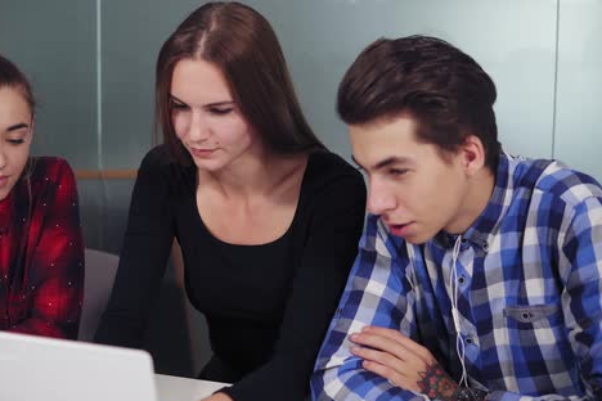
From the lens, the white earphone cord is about 1.51 m away.
